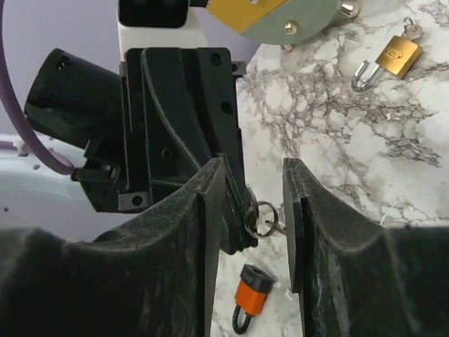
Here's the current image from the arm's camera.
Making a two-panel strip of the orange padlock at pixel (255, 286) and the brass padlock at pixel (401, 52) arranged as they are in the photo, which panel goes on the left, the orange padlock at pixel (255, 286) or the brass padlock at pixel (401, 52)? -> The orange padlock
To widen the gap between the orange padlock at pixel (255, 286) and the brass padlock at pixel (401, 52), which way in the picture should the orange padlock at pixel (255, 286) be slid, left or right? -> Left
